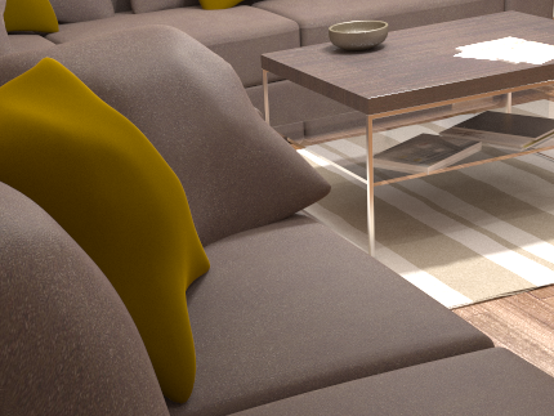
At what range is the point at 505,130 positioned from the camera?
425 cm

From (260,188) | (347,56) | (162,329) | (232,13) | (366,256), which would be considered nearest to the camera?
(162,329)

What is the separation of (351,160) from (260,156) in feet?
4.64

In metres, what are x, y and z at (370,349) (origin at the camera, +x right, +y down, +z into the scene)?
(0.17, 0.26, 2.09)

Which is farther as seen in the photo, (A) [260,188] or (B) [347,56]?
(B) [347,56]

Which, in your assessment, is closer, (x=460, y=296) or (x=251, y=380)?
(x=251, y=380)

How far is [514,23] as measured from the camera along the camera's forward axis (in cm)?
464

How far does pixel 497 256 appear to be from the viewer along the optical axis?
3.89m

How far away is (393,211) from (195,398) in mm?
2493

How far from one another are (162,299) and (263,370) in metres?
0.23

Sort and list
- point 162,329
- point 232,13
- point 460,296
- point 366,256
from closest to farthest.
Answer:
1. point 162,329
2. point 366,256
3. point 460,296
4. point 232,13

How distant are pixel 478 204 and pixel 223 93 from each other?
1856 millimetres

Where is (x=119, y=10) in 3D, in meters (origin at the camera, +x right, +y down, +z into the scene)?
(-0.79, -0.98, 5.78)

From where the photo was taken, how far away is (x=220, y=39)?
4978mm

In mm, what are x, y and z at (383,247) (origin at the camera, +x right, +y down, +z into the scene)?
(362, 141, 4016)

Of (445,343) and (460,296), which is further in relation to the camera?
(460,296)

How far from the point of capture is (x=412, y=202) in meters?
4.44

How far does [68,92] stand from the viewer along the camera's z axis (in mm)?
2182

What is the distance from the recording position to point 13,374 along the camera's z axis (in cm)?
124

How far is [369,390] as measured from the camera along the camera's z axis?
1.93 m

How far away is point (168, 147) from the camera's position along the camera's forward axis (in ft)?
8.37

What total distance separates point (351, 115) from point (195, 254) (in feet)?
8.16

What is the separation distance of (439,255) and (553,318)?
22.6 inches
